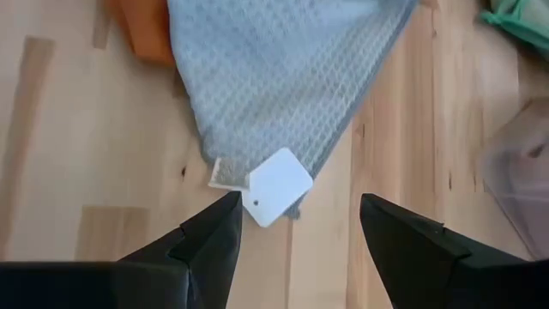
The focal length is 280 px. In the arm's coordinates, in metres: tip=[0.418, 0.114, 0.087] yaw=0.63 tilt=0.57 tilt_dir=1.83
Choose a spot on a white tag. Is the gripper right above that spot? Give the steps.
White tag: at (276, 186)
Spot straight below the gripper: (263, 203)
Gap right in the image ≈ 0.008 m
Gap up in the image ≈ 0.011 m
Image right, in the arm's axes = (cos(yaw), sin(yaw)) = (cos(0.63), sin(0.63)) = (0.808, 0.589)
Image up, in the arm's axes = (-sin(yaw), cos(yaw)) = (-0.589, 0.808)
Move = gap right × image right + gap up × image up = 0.008 × (0.808, 0.589) + 0.011 × (-0.589, 0.808) = (0.000, 0.014) m
Goal = tip + move = (0.418, 0.114) + (0.000, 0.014) = (0.418, 0.128) m
Distance to move = √(0.000² + 0.014²) = 0.014 m
Lined up (within 0.02 m)? 0.014 < 0.02, so yes
